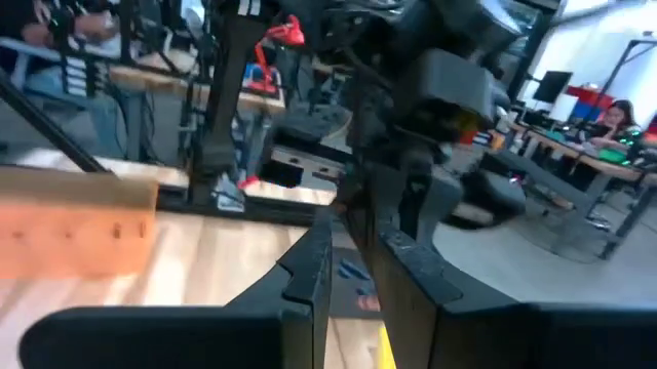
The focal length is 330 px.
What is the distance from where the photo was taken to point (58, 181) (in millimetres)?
546

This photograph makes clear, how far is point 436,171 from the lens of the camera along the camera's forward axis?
217 millimetres

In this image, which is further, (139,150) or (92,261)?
(139,150)

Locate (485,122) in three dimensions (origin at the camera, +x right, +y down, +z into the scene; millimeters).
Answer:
(92, -35, 193)

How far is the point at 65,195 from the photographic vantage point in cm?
55.8

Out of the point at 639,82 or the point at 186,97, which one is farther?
the point at 639,82

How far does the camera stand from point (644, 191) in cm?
317.0

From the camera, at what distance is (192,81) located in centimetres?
151.6

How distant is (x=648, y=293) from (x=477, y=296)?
12.238ft

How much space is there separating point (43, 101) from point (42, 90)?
4.45 inches

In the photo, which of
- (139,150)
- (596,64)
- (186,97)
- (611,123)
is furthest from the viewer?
(596,64)

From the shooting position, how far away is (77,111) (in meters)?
1.721

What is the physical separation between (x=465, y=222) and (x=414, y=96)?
0.124 metres

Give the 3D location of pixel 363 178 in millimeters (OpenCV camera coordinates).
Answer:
(22, -2, 199)

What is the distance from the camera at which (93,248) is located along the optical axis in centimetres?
44.0

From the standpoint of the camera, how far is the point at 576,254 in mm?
2988

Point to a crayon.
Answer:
(388, 353)

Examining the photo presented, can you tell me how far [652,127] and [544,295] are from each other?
2483 millimetres
